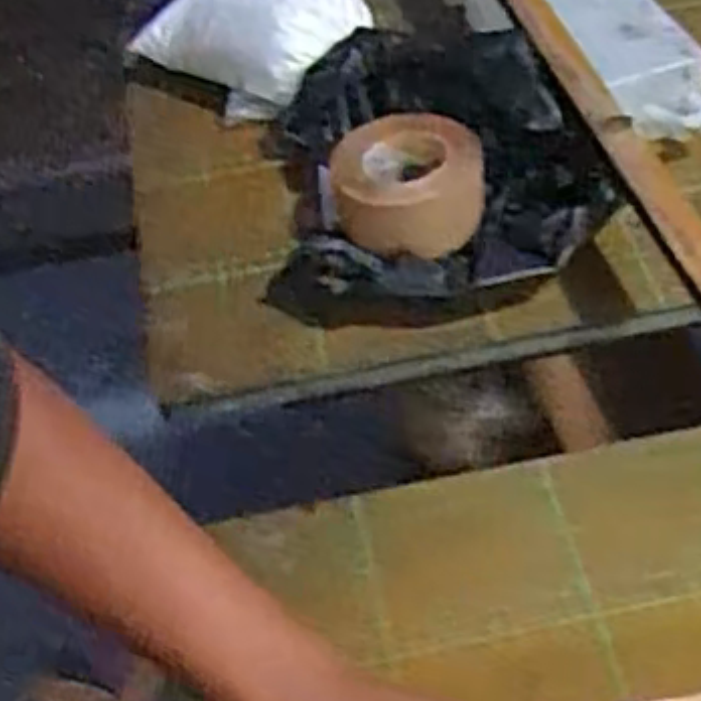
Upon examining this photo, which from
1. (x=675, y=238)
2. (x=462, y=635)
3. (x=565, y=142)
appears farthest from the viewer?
(x=565, y=142)

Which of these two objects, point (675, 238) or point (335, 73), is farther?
point (335, 73)

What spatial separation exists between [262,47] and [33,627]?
470 millimetres

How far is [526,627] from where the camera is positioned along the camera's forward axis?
59.2 cm

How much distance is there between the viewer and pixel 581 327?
28.18 inches

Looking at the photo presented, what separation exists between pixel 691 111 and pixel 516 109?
0.385 feet

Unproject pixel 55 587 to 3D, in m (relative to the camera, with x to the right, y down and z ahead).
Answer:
(-0.119, 0.095, 0.494)

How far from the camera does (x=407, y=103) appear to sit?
79.5cm

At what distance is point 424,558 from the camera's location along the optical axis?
616 millimetres

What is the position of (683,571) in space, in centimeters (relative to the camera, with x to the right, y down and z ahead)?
(16.4, 10.9, 59.4)

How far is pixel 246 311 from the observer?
2.480ft

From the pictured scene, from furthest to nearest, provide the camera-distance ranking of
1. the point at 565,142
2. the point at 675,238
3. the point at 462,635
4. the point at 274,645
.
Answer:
1. the point at 565,142
2. the point at 675,238
3. the point at 462,635
4. the point at 274,645

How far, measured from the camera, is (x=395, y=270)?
735 mm

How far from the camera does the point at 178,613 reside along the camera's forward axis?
487 millimetres

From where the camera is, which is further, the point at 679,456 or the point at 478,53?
the point at 478,53

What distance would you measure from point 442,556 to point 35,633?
21.2cm

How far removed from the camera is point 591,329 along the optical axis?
719mm

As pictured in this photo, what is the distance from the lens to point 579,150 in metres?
0.736

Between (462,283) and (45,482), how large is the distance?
30.8cm

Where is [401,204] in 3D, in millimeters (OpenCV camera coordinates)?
(31, -89, 750)

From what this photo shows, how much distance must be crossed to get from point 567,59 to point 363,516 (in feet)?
1.019

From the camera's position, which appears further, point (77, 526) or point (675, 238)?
point (675, 238)

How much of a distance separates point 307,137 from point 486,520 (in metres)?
0.319
